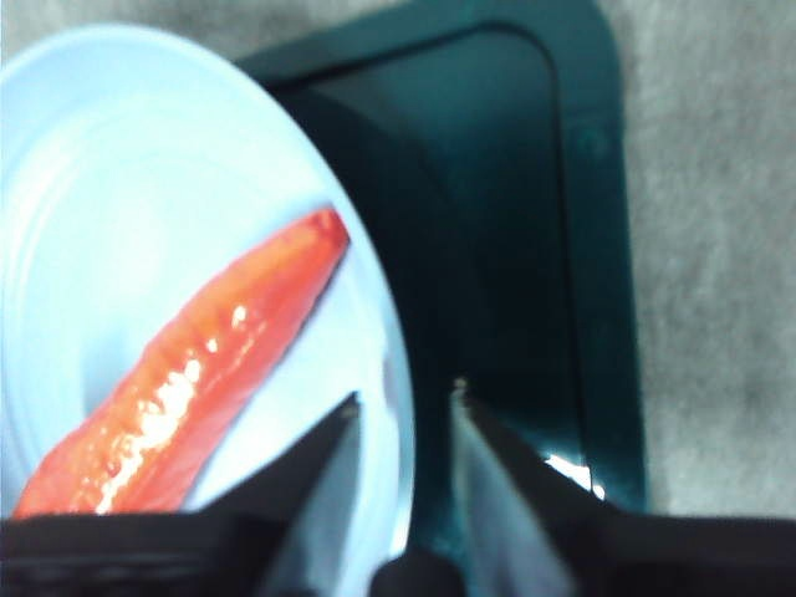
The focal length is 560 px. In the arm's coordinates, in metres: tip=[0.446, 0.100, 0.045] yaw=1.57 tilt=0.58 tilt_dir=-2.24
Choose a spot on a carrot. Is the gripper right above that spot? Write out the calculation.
Carrot: pixel (213, 374)
Spot straight below the gripper: (412, 431)
Error right in the picture: about -0.055 m
Error up in the picture: about 0.008 m
Picture right, in the arm's axes = (cos(yaw), sin(yaw)) = (cos(1.57), sin(1.57)) = (0.001, 1.000)
Picture up, in the arm's axes = (-sin(yaw), cos(yaw)) = (-1.000, 0.001)
Move = error right * picture right + error up * picture up = -0.055 * (0.001, 1.000) + 0.008 * (-1.000, 0.001) = (-0.008, -0.055) m
Target = tip + move = (0.446, 0.100) + (-0.008, -0.055) = (0.438, 0.045) m
Length of the move = sqrt((-0.008)^2 + (-0.055)^2) = 0.056 m
Lined up (within 0.02 m)? 0.056 >= 0.02, so no
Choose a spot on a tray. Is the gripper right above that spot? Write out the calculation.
Tray: pixel (522, 249)
Spot straight below the gripper: (412, 431)
Error right in the picture: about 0.019 m
Error up in the picture: about 0.041 m
Picture right, in the arm's axes = (cos(yaw), sin(yaw)) = (cos(1.57), sin(1.57)) = (0.001, 1.000)
Picture up, in the arm's axes = (-sin(yaw), cos(yaw)) = (-1.000, 0.001)
Move = error right * picture right + error up * picture up = 0.019 * (0.001, 1.000) + 0.041 * (-1.000, 0.001) = (-0.041, 0.019) m
Target = tip + move = (0.446, 0.100) + (-0.041, 0.019) = (0.405, 0.119) m
Length of the move = sqrt((-0.041)^2 + 0.019^2) = 0.045 m
Lined up (within 0.02 m)? 0.045 >= 0.02, so no
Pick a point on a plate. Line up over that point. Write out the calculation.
Plate: pixel (126, 187)
Spot straight below the gripper: (412, 431)
Error right in the picture: about -0.107 m
Error up in the picture: about 0.062 m
Picture right, in the arm's axes = (cos(yaw), sin(yaw)) = (cos(1.57), sin(1.57)) = (0.001, 1.000)
Picture up, in the arm's axes = (-sin(yaw), cos(yaw)) = (-1.000, 0.001)
Move = error right * picture right + error up * picture up = -0.107 * (0.001, 1.000) + 0.062 * (-1.000, 0.001) = (-0.062, -0.107) m
Target = tip + move = (0.446, 0.100) + (-0.062, -0.107) = (0.384, -0.007) m
Length of the move = sqrt((-0.062)^2 + (-0.107)^2) = 0.124 m
Lined up to begin with (within 0.02 m)? 0.124 >= 0.02, so no
